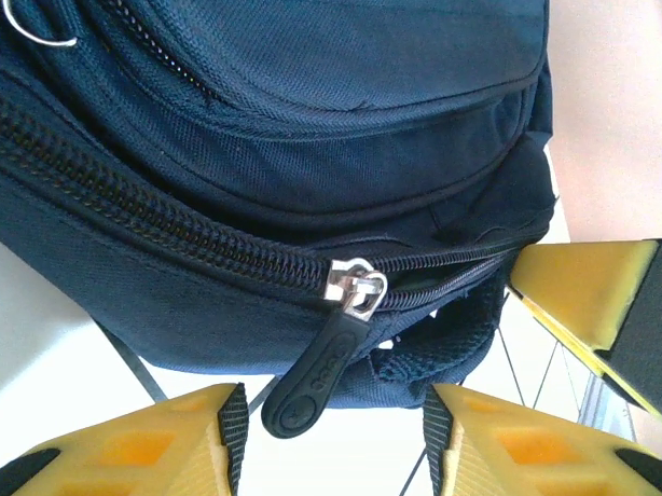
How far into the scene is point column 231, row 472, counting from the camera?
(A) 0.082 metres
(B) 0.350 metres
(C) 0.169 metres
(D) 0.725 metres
A
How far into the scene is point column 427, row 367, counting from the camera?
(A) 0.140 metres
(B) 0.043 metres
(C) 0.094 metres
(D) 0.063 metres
A
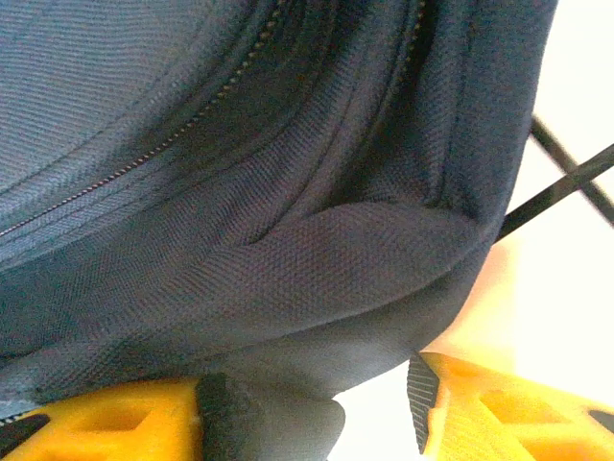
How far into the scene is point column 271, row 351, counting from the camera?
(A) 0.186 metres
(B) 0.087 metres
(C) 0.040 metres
B
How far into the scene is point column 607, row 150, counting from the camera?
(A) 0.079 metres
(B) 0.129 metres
A
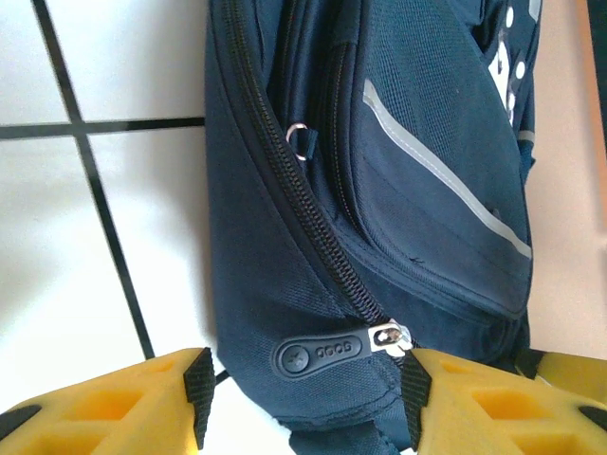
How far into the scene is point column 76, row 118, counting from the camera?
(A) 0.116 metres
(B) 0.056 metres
A
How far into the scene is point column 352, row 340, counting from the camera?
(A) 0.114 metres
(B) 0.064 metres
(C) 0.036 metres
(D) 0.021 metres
A
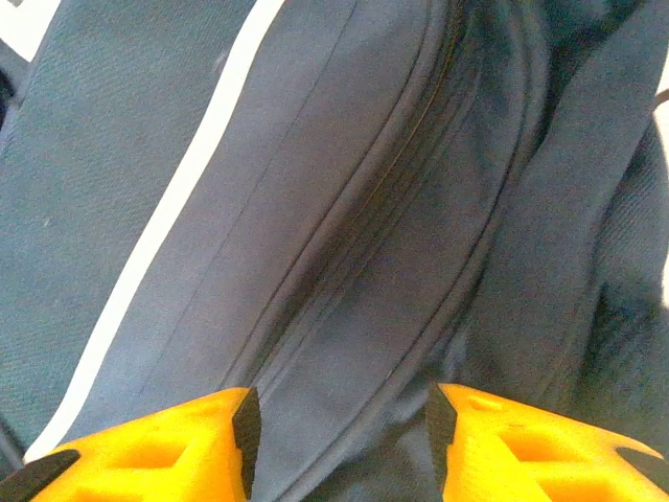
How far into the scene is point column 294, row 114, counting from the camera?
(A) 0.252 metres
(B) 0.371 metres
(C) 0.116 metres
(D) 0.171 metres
C
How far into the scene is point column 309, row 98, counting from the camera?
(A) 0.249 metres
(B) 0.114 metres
B
